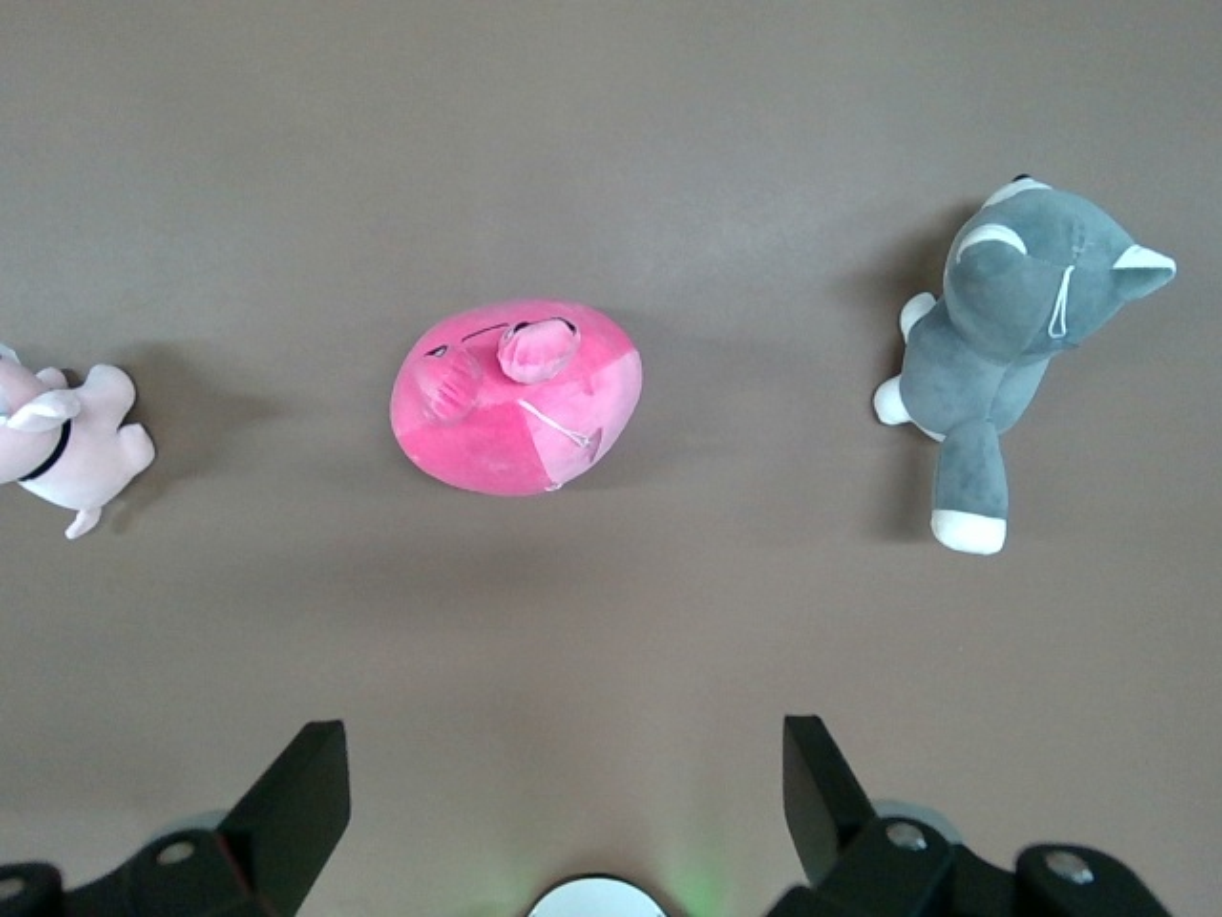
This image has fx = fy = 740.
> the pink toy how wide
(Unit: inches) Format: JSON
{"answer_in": 7.0}
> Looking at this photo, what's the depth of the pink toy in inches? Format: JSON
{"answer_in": 19.3}
